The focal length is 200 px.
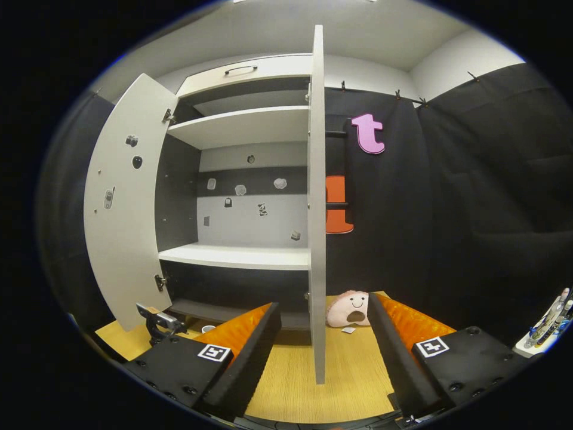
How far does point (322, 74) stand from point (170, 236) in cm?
69.6

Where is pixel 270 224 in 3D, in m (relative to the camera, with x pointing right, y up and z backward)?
(-0.067, -0.047, -0.803)

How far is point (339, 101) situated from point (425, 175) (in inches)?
27.96

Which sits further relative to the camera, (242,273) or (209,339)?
(242,273)

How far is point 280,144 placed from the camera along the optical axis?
2.561ft

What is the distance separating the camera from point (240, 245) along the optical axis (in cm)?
76.0

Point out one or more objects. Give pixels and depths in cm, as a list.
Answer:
- pink plush toy (347, 307): 65.4 cm

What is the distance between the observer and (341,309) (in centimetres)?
66.5

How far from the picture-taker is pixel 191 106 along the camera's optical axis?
22.58 inches

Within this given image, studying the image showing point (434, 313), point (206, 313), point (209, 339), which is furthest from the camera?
point (434, 313)

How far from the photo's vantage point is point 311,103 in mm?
191

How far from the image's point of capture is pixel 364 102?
35.48 inches

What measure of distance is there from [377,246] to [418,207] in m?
0.339

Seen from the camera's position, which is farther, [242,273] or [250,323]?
[242,273]

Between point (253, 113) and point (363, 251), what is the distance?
86.8cm

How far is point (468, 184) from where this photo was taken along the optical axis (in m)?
0.596

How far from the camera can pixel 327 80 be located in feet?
3.337

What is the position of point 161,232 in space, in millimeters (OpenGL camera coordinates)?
(-435, -61, -552)
